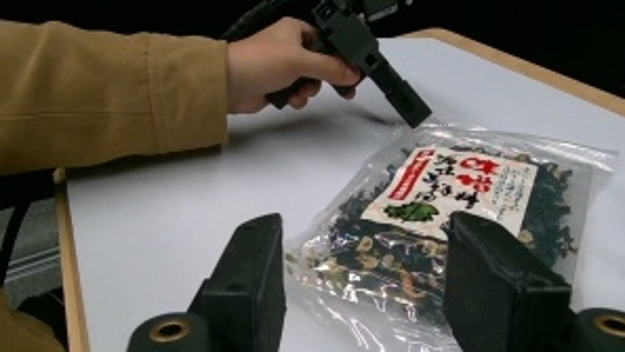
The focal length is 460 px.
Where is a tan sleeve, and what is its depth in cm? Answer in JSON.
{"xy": [13, 95], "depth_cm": 34.9}
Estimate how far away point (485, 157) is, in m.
0.373
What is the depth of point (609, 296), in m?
0.284
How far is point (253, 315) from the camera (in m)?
0.071
